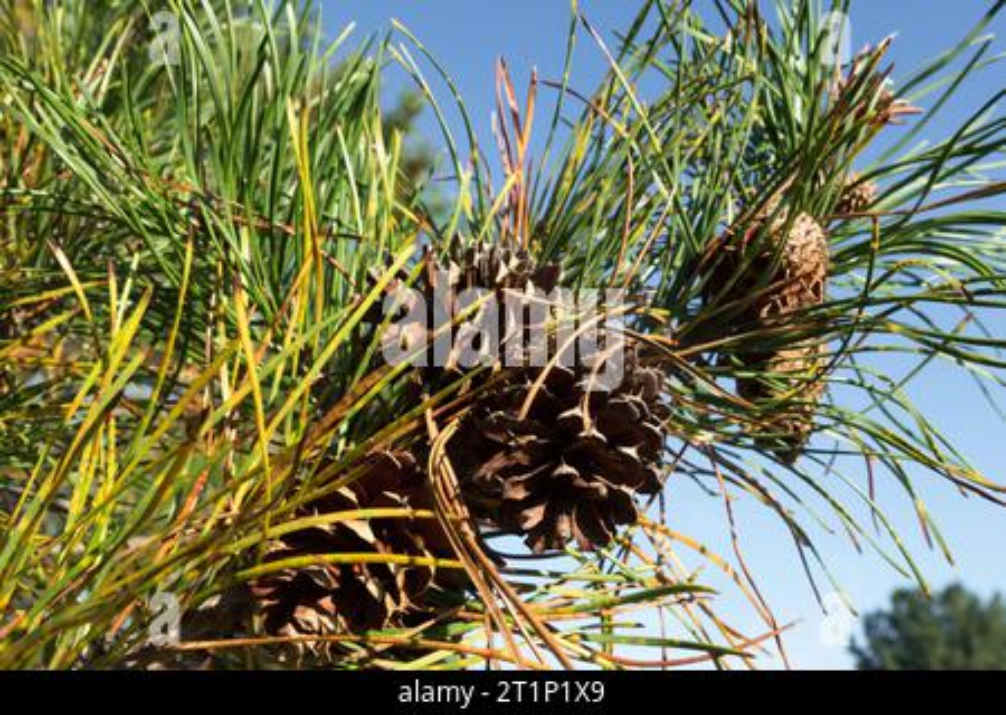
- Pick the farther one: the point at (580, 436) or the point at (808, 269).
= point at (808, 269)
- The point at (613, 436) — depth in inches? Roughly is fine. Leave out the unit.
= 19
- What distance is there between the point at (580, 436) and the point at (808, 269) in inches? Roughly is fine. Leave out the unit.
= 4
